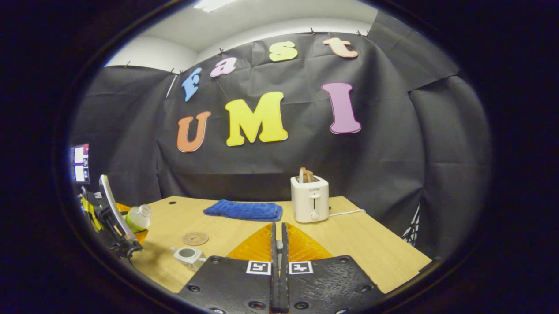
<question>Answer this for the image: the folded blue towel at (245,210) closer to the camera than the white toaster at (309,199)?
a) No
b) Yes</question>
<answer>a</answer>
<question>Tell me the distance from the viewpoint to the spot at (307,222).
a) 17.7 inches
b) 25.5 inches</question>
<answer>a</answer>
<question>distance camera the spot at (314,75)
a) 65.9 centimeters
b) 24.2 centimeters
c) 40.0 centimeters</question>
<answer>a</answer>
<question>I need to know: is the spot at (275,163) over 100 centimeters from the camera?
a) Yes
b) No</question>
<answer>b</answer>
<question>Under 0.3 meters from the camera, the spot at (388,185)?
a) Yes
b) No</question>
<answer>b</answer>
